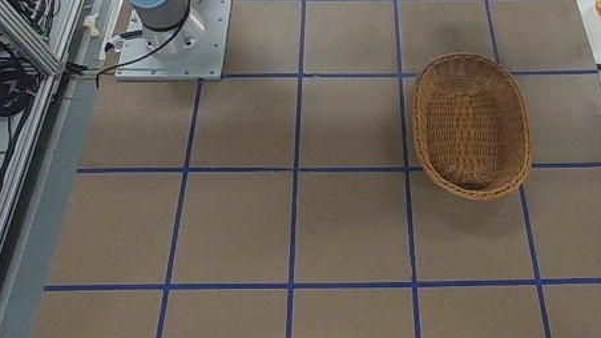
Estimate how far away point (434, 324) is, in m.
0.910
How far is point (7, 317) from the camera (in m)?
1.677
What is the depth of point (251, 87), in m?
1.167
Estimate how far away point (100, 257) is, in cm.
97.6
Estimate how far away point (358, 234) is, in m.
0.993
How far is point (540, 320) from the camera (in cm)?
91.0
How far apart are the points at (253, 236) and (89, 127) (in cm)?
46.7
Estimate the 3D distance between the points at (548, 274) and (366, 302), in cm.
35.7
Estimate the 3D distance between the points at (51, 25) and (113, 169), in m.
1.336
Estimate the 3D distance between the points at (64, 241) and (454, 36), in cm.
97.7
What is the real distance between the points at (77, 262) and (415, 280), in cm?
66.4
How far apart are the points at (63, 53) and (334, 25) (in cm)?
138.2
